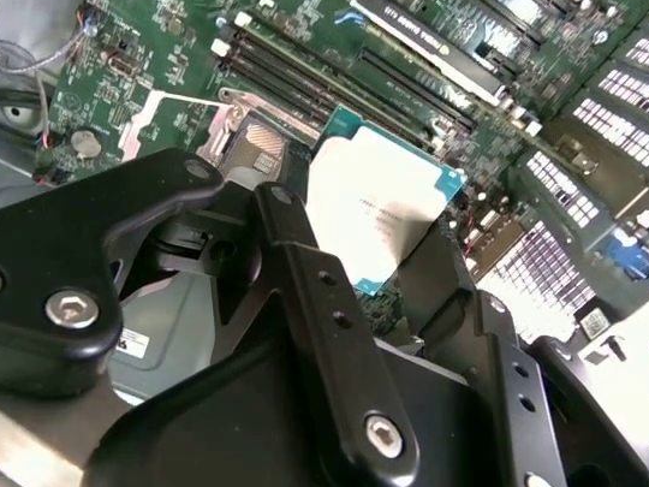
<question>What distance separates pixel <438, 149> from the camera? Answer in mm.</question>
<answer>306 mm.</answer>
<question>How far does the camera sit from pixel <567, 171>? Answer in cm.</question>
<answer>27.2 cm.</answer>
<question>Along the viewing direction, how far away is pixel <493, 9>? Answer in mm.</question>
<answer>273 mm.</answer>
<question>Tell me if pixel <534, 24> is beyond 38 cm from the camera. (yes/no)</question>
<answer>No.</answer>
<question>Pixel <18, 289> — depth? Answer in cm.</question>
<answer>6.3 cm.</answer>
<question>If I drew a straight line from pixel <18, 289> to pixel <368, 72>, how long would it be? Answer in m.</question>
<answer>0.265 m.</answer>
